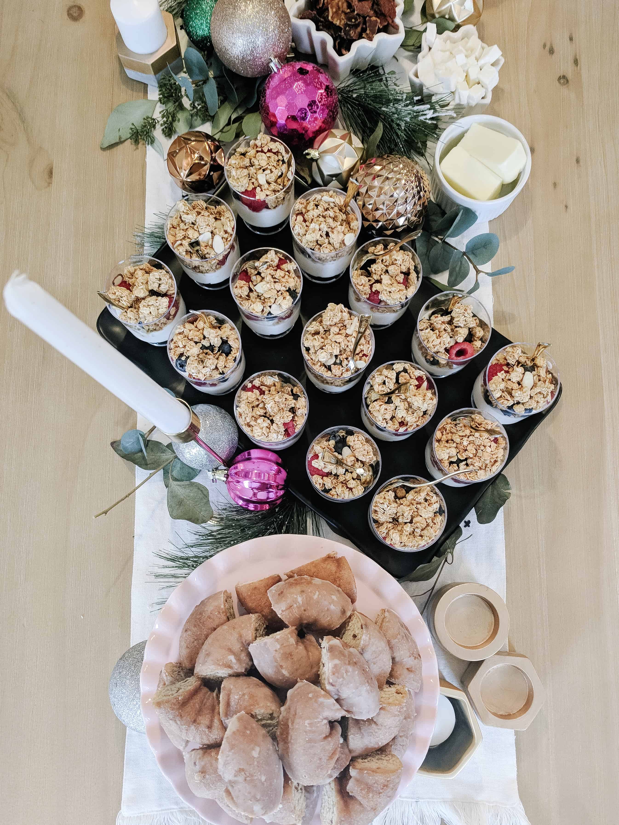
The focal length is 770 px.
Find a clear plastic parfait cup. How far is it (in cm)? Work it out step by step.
Location: (267, 206)
Opposite edges: (254, 138), (270, 234)
Size in the image = sqrt((270 - 254)^2 + (234 - 138)^2) = 97 px
Real size ≈ 9.1 cm
Depth = focal length * real size / size in the image = 770 * 9.1 / 97 = 72.2 cm
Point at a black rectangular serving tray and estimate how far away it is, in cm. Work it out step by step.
Location: (324, 401)
Opposite edges: (156, 256), (483, 490)
Size in the image = sqrt((483 - 156)^2 + (490 - 256)^2) = 402 px
Real size ≈ 38.9 cm
Depth = focal length * real size / size in the image = 770 * 38.9 / 402 = 74.5 cm
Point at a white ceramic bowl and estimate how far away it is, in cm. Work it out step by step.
Location: (451, 193)
Opposite edges: (466, 205), (488, 115)
Size in the image = sqrt((488 - 466)^2 + (205 - 115)^2) = 93 px
Real size ≈ 9.3 cm
Depth = focal length * real size / size in the image = 770 * 9.3 / 93 = 77.0 cm
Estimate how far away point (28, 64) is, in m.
0.841
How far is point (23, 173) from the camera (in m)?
0.833
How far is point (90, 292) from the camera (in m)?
0.811
